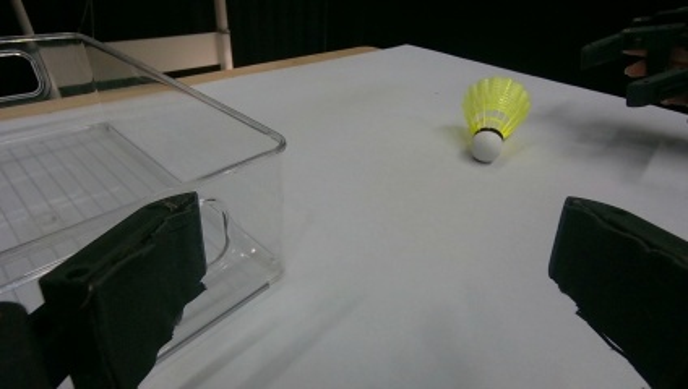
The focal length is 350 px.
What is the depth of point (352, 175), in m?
0.278
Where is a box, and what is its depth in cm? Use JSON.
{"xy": [117, 140], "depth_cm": 29.7}
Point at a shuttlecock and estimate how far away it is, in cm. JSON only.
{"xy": [495, 104], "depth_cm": 32.3}
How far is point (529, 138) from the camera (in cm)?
36.7
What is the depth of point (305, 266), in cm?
19.5
